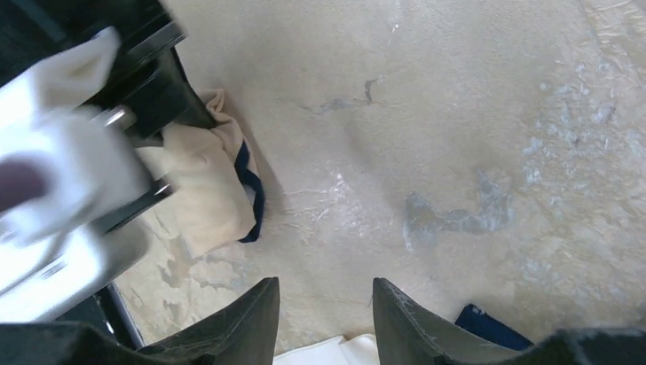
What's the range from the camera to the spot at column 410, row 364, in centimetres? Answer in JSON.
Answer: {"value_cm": 7.7}
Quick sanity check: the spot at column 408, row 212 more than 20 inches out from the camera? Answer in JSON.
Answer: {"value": false}
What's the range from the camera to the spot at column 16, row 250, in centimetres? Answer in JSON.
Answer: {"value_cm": 7.6}
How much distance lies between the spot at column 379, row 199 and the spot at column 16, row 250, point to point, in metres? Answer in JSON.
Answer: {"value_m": 0.170}
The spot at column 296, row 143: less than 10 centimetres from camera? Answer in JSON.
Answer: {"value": false}
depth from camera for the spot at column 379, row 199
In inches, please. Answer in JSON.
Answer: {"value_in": 8.6}
